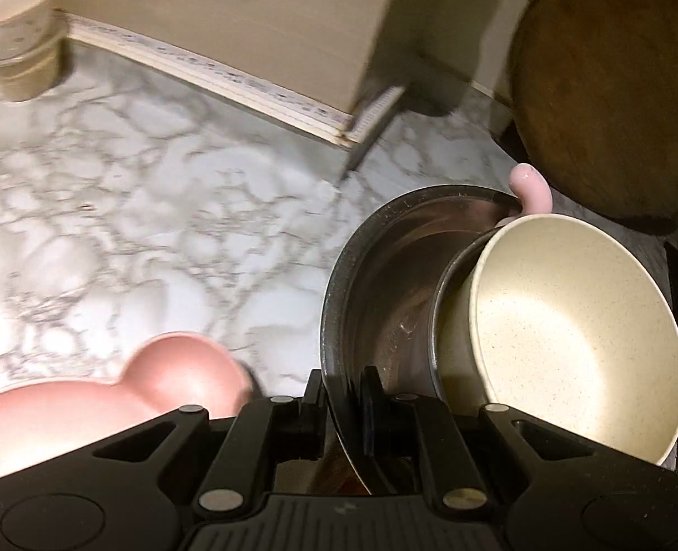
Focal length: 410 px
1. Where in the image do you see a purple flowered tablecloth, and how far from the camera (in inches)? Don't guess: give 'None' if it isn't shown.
None
2. For this image, determine the depth of the white grey-veined marble counter located at (137, 241). Don't guess: give 'None' if it isn't shown.
Measured from the camera, the white grey-veined marble counter located at (137, 241) is 12.5 inches away.
3. Where in the image can you see the speckled cream bowl? Don't guess: give 'None' if it isn't shown.
(576, 342)
